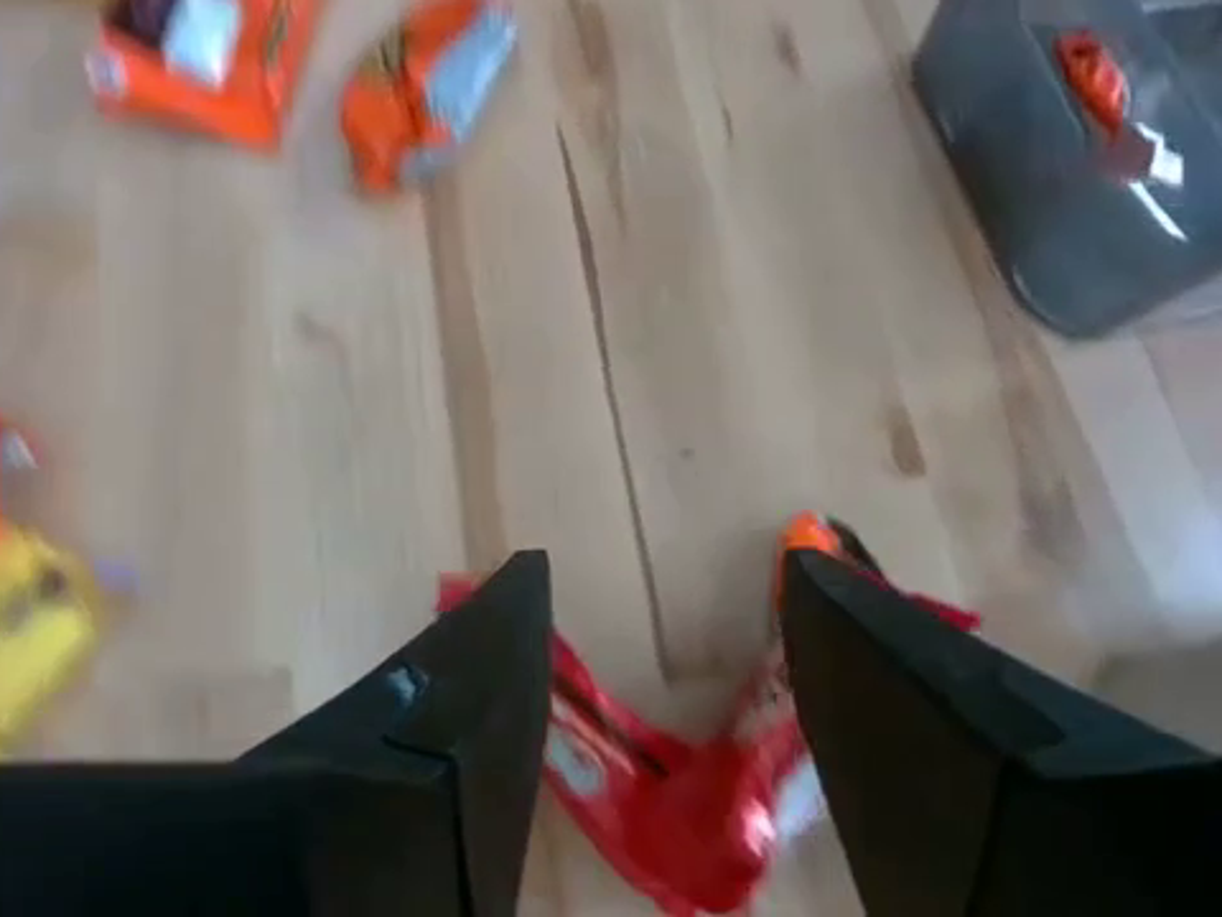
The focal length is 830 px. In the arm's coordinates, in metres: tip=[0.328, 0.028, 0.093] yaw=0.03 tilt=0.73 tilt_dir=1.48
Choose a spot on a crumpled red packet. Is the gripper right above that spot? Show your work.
Crumpled red packet: at (665, 780)
Going straight down, the gripper lands at: (608, 675)
Offset right in the image: about 0.010 m
Offset up in the image: about -0.024 m
Image right, in the arm's axes = (cos(yaw), sin(yaw)) = (cos(0.03), sin(0.03)) = (1.000, 0.030)
Image up, in the arm's axes = (-sin(yaw), cos(yaw)) = (-0.030, 1.000)
Move = offset right * image right + offset up * image up = 0.010 * (1.000, 0.030) + (-0.024) * (-0.030, 1.000) = (0.011, -0.024) m
New position = tip + move = (0.328, 0.028) + (0.011, -0.024) = (0.339, 0.004) m
Length of the move = sqrt(0.011^2 + (-0.024)^2) = 0.026 m
Lined up (within 0.02 m)? 0.026 >= 0.02, so no
